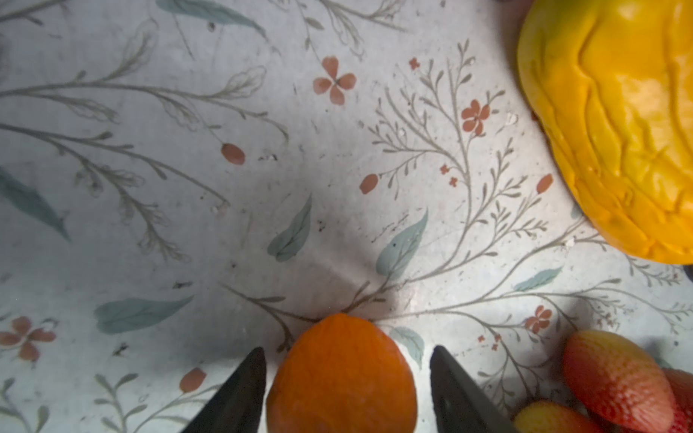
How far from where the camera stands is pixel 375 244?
0.342ft

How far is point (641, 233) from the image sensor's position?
0.098 metres

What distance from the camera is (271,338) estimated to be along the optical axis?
0.340 feet

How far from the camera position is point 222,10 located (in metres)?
0.078

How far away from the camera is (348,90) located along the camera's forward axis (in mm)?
90

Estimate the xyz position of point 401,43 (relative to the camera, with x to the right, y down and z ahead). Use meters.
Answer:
(0.020, -0.058, 0.091)

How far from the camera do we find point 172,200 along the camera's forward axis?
0.086m

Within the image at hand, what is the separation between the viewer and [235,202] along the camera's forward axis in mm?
90

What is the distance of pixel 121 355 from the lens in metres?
0.093

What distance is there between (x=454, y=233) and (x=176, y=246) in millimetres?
110

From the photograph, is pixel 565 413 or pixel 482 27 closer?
pixel 482 27

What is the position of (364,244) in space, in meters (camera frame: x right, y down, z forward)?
(0.007, 0.011, 0.104)

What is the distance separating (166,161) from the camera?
83 millimetres

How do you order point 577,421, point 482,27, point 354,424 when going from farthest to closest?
point 577,421
point 482,27
point 354,424

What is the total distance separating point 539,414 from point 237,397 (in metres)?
0.147

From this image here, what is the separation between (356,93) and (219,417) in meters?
0.099

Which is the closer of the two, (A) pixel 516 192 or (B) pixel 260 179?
(B) pixel 260 179

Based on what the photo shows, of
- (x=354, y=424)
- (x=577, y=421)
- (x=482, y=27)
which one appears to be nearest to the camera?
(x=354, y=424)

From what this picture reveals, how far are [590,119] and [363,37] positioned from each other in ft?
0.269

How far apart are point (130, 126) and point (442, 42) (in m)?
0.110

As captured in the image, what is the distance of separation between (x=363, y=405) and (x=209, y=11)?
0.395 ft

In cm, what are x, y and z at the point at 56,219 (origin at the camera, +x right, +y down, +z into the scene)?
(-9.2, 0.1, 8.1)
